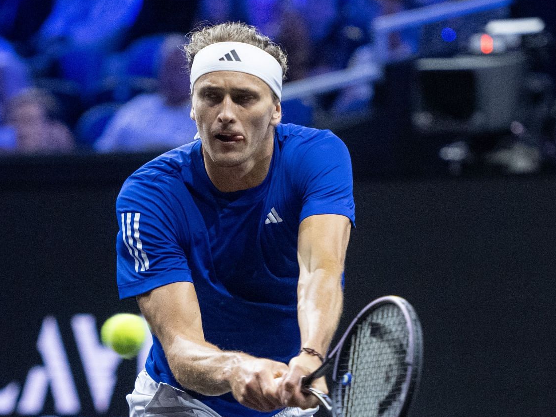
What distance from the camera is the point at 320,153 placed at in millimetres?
6358

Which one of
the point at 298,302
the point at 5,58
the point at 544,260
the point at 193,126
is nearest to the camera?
the point at 298,302

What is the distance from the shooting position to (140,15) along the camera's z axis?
14.4m

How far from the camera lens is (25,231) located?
9112 mm

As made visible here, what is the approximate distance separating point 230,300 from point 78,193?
2.77 metres

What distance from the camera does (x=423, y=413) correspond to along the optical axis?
28.6ft

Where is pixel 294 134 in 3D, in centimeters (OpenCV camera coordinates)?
(5, -21, 658)

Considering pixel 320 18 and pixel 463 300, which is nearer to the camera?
pixel 463 300

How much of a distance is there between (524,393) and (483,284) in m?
0.45

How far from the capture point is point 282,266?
638 centimetres

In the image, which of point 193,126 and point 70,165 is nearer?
point 70,165

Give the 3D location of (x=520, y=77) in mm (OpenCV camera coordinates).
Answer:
(1012, -544, 9439)

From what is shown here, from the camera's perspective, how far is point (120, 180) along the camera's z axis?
8957 millimetres

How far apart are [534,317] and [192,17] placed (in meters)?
5.63

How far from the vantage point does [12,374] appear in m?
9.06

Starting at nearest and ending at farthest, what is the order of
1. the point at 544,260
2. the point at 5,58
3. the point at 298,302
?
the point at 298,302 < the point at 544,260 < the point at 5,58

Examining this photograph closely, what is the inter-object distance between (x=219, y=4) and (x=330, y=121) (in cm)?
217

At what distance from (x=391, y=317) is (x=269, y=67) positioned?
1.21 m

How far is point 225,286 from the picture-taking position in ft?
20.9

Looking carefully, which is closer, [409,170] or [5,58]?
[409,170]

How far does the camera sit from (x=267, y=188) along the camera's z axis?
631 centimetres

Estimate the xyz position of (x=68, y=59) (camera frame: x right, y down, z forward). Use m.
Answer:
(-1.36, -0.97, 14.66)

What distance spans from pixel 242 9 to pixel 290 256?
22.2ft
